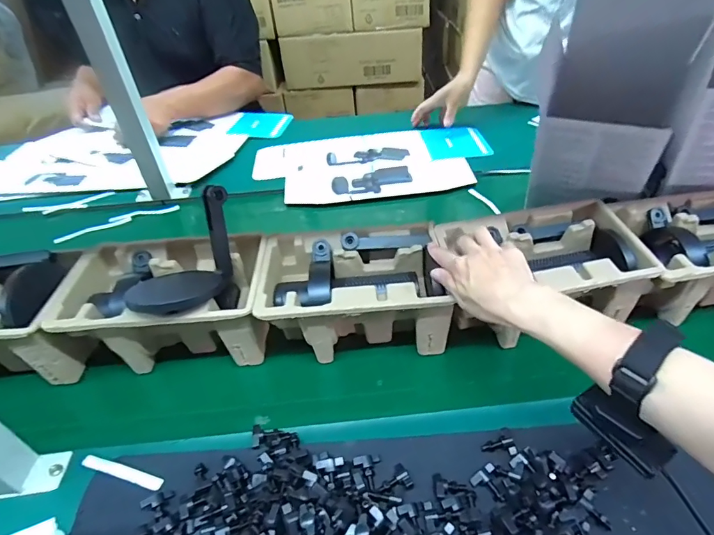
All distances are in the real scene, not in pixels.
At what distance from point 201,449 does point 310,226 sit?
1.345 ft

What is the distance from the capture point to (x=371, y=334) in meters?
0.539

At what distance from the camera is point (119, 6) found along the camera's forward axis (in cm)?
106.2

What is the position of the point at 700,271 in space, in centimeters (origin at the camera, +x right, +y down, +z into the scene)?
(36.9, 0.4, 44.8)

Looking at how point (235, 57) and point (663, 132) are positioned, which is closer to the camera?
point (663, 132)

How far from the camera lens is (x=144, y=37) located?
1.108 metres

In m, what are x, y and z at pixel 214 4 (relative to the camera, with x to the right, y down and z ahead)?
(-0.339, -0.632, 1.053)

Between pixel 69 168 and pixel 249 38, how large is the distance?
53.6 cm

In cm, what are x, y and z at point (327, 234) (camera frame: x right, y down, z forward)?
(-3.7, -4.2, 55.6)

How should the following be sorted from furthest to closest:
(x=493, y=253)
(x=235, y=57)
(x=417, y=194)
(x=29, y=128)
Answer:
1. (x=29, y=128)
2. (x=235, y=57)
3. (x=417, y=194)
4. (x=493, y=253)

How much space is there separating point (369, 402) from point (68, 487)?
12.64 inches

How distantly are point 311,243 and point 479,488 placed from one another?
13.02 inches

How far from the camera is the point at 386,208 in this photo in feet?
2.567

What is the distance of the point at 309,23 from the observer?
1393 mm

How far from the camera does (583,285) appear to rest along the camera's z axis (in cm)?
45.5

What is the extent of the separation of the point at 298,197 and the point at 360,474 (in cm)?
52.3

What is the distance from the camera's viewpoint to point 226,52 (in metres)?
1.096

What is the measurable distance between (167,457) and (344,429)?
0.180 meters

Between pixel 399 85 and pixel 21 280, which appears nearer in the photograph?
pixel 21 280

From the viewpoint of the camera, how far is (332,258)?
53.7cm

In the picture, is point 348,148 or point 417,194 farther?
point 348,148

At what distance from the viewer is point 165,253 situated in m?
0.563

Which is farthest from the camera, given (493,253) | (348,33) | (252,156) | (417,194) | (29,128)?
(29,128)
